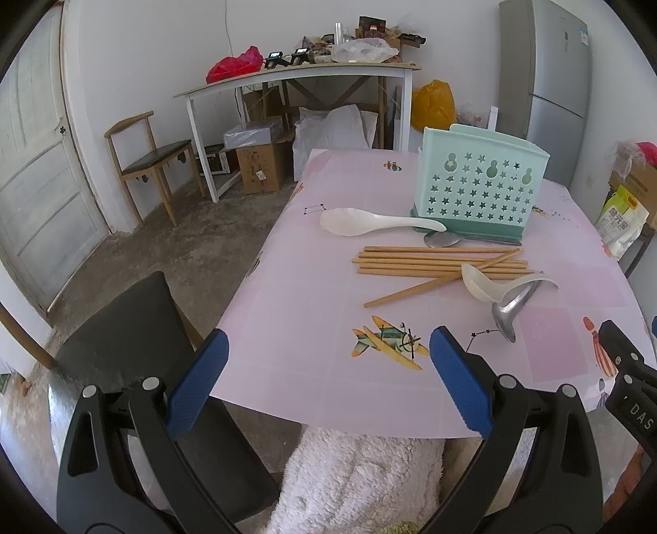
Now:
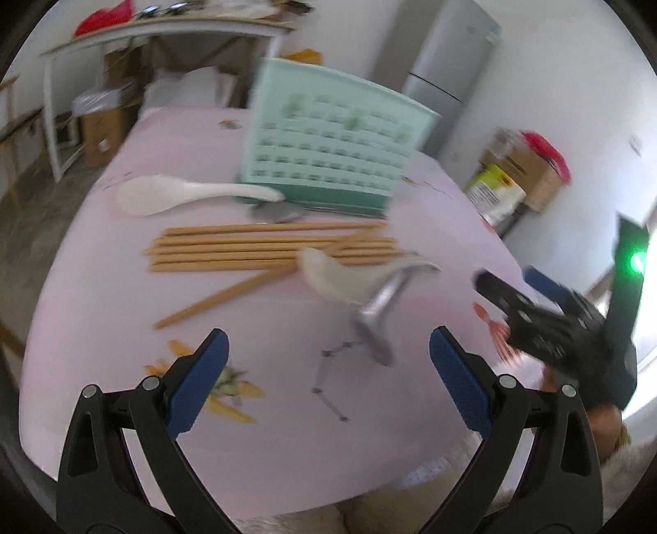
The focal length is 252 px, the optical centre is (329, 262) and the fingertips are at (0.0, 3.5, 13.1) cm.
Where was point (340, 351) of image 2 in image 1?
[482, 334]
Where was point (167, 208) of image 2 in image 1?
[364, 232]
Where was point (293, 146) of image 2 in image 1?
[452, 191]
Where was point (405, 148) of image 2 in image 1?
[531, 187]
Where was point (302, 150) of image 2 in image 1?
[459, 194]
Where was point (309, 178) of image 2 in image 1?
[465, 214]
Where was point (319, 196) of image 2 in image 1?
[472, 227]
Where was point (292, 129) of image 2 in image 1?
[451, 179]
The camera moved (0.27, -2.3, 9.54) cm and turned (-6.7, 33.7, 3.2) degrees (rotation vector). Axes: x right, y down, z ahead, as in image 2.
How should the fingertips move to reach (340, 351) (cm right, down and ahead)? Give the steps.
Match in image 1: (482, 334)
Lens distortion: too large to triangulate
Depth by eye ≈ 16.3 cm
Right of the camera ≈ 0.8 cm
Down from the camera ≈ 6.0 cm
From the fingertips = (right, down, depth) − fingertips = (0.8, 6.0, 16.3) − (0.0, 3.5, 13.1) = (0.8, 2.5, 3.2) cm
Between the fingers? no
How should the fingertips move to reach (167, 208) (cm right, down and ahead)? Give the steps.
Match in image 1: (364, 232)
Lens distortion: too large to triangulate
Depth by eye ≈ 19.4 cm
Right of the camera ≈ -14.9 cm
Down from the camera ≈ -4.9 cm
From the fingertips = (right, down, depth) − fingertips = (-14.9, -4.9, 19.4) − (0.0, 3.5, 13.1) = (-14.9, -8.4, 6.3) cm
Between the fingers? no
